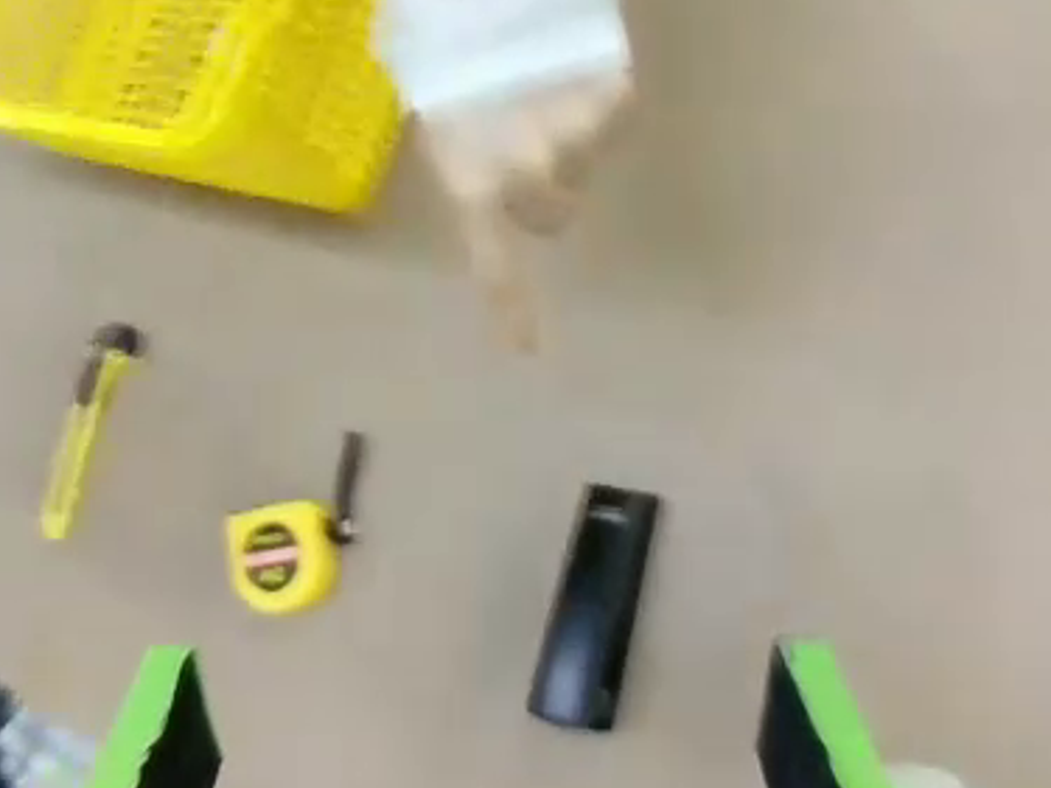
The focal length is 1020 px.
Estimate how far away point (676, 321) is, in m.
0.52
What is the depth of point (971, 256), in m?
0.47
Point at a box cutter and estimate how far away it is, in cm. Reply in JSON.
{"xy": [88, 436], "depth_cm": 62.6}
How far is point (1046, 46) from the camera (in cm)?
47.3
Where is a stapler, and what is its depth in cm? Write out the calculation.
Location: (595, 604)
Edges: (566, 728), (626, 489)
Size in the image = √((626 − 566)² + (728 − 489)²) = 246 px
True size ≈ 11.5 cm
Distance = focal length × true size ÷ size in the image = 1020 × 11.5 ÷ 246 = 47.7 cm
